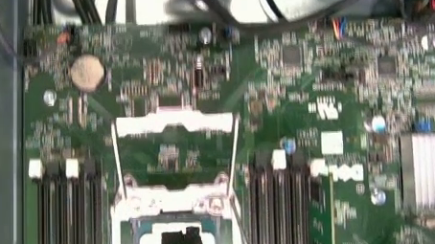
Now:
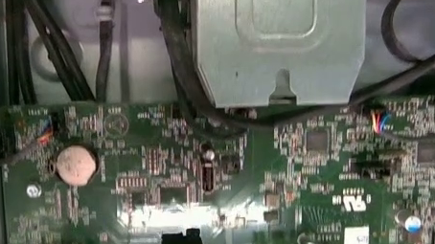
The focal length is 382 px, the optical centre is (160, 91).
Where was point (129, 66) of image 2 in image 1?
[133, 3]
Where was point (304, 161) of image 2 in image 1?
[281, 72]
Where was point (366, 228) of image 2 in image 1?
[340, 133]
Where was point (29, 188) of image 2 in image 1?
[46, 94]
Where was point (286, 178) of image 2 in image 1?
[267, 87]
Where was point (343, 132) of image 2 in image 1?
[313, 48]
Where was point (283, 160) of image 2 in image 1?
[263, 71]
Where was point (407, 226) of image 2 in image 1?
[375, 127]
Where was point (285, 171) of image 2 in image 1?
[265, 81]
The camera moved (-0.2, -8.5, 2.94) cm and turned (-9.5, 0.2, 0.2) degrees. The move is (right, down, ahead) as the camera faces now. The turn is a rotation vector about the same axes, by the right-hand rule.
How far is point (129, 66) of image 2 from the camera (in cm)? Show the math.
In image 1: (133, 3)
Lens distortion: small
Corrected for the turn = (133, 3) rotated by (9.5, -0.2, -0.2) degrees = (130, -67)
Parallax in y = -67 - 66 = -133 px
Pixels from centre = -67 - 91 = -158 px
Depth = (focal length · move down - pixels from centre · move ahead) / parallax = (382 · (-8.5) - (-158) · 2.94) / (-133) = (-3247 - (-464.52)) / (-133) = -2782.48 / (-133) = 20.9 cm
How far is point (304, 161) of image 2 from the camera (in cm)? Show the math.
In image 1: (281, 72)
Lens distortion: small
Corrected for the turn = (281, 72) rotated by (9.5, -0.2, -0.2) degrees = (282, 7)
Parallax in y = 7 - 161 = -154 px
Pixels from centre = 7 - 91 = -84 px
Depth = (focal length · move down - pixels from centre · move ahead) / parallax = (382 · (-8.5) - (-84) · 2.94) / (-154) = (-3247 - (-246.96)) / (-154) = -3000.04 / (-154) = 19.5 cm
